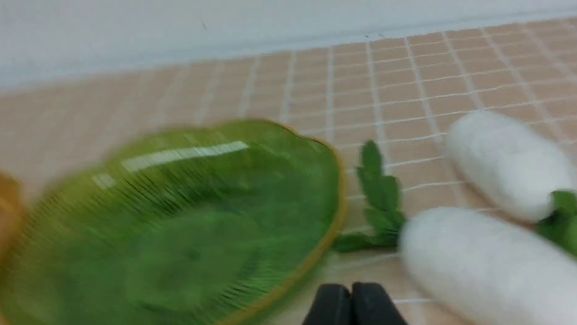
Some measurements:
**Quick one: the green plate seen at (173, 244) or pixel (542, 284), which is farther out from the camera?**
The green plate seen at (173, 244)

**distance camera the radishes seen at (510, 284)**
0.257 metres

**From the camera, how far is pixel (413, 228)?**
0.320 metres

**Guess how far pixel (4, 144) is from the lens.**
0.620 metres

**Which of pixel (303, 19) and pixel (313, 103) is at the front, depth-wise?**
Pixel (313, 103)

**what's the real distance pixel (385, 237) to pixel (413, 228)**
0.043 metres

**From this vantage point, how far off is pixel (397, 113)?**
0.526 metres

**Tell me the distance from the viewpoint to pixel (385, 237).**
0.361 metres

